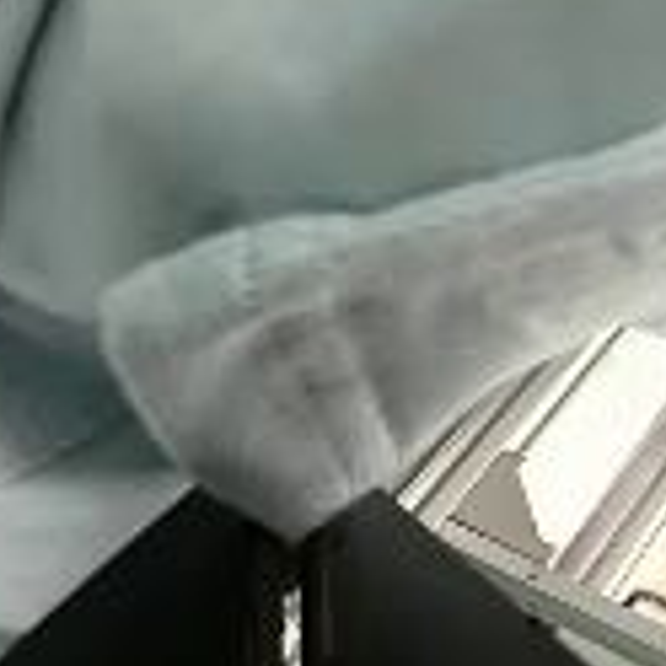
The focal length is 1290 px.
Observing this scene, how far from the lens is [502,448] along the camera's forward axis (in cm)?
35.2

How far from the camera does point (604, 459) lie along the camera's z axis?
0.451 m

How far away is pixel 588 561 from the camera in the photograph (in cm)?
47.7

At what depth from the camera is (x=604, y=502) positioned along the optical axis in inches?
18.64

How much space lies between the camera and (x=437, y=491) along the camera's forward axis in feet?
1.112

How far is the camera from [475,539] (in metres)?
0.340

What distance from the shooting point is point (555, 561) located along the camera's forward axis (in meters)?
0.442

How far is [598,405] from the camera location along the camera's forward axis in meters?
0.432
